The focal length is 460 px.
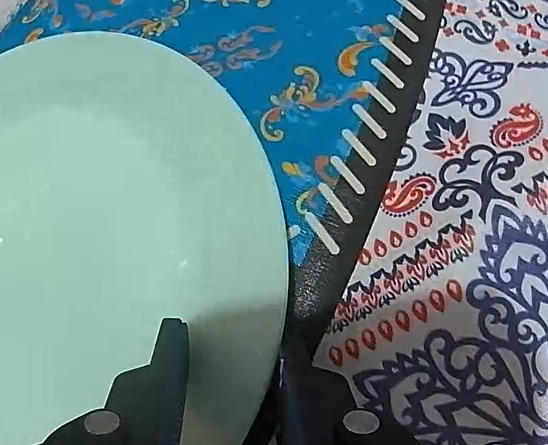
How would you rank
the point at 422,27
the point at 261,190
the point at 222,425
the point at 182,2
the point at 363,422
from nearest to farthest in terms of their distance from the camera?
the point at 363,422 < the point at 222,425 < the point at 261,190 < the point at 422,27 < the point at 182,2

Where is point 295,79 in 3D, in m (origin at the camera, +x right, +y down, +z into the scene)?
(0.008, -0.048, 0.150)

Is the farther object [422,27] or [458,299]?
[422,27]

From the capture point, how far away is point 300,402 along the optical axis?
85mm

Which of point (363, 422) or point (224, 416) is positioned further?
point (224, 416)

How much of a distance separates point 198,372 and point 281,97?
0.090 metres

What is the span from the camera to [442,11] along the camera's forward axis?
0.145 m

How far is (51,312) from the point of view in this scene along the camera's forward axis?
5.15 inches

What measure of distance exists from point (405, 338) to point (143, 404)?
6.6 centimetres

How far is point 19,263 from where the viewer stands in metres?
0.138

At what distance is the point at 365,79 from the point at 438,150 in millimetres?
35

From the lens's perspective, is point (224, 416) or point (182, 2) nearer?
point (224, 416)

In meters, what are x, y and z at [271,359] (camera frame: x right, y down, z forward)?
(0.000, 0.033, 0.107)

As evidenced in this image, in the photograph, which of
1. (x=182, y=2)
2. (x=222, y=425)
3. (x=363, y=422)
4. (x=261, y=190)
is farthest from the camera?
(x=182, y=2)

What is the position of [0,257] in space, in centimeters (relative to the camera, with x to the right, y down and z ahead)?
(-9.4, 1.2, 14.0)

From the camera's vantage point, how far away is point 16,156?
14.7 cm

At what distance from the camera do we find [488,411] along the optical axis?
96mm

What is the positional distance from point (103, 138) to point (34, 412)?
0.090m

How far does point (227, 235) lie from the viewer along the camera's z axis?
0.406ft

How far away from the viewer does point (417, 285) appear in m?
0.116

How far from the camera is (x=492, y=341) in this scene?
0.102m

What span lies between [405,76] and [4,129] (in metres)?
0.145
